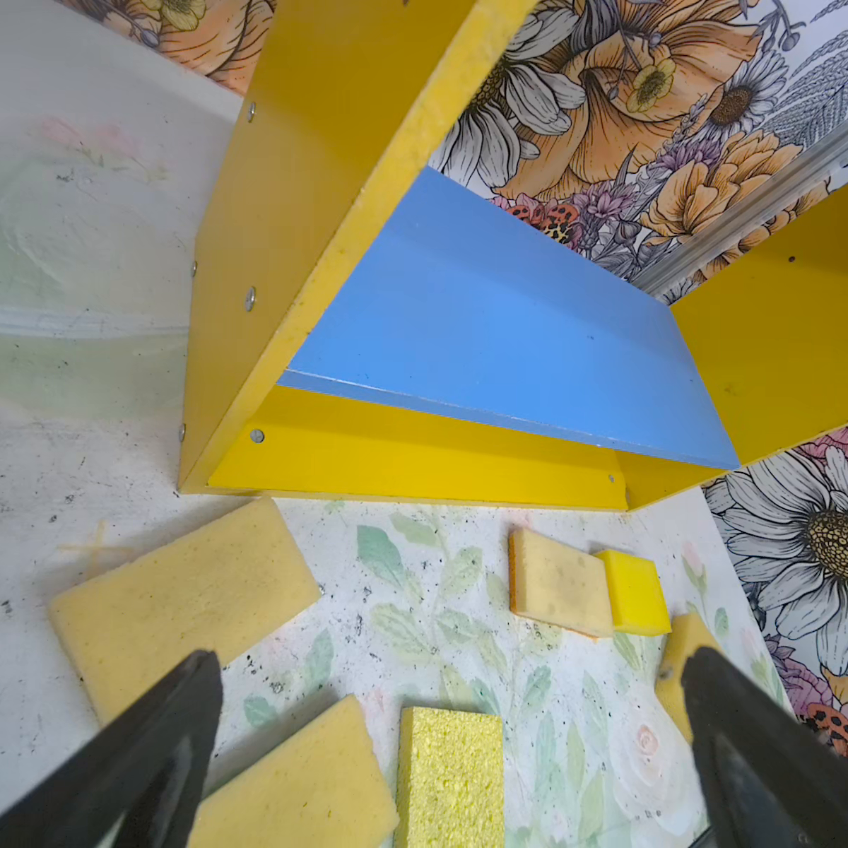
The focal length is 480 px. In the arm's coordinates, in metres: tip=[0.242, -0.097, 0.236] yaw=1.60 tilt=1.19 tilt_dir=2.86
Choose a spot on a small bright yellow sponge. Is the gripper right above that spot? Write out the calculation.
Small bright yellow sponge: pixel (451, 775)
Going straight down, the gripper lands at: (182, 742)
Error right in the picture ≈ 0.161 m
Error up in the picture ≈ -0.015 m
Picture right, in the arm's axes = (cos(yaw), sin(yaw)) = (cos(1.60), sin(1.60)) = (-0.029, 1.000)
Picture up, in the arm's axes = (-sin(yaw), cos(yaw)) = (-1.000, -0.029)
Move = error right × picture right + error up × picture up = 0.161 × (-0.029, 1.000) + (-0.015) × (-1.000, -0.029) = (0.010, 0.161) m
Target = tip + move = (0.242, -0.097) + (0.010, 0.161) = (0.252, 0.064) m
Distance to move = √(0.010² + 0.161²) = 0.161 m
Lined up (within 0.02 m)? 0.161 ≥ 0.02, so no
